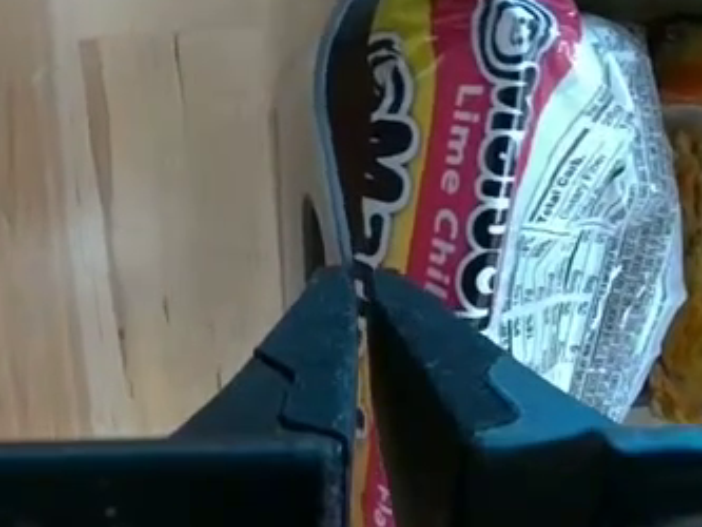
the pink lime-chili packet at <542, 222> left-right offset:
right 0.028 m
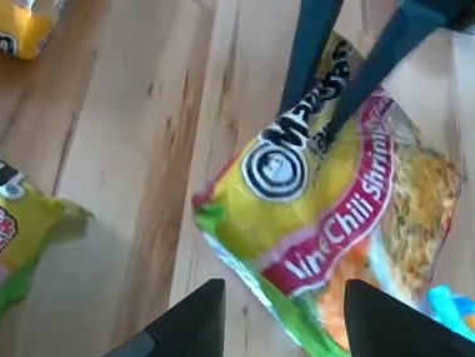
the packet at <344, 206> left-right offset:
right 0.024 m
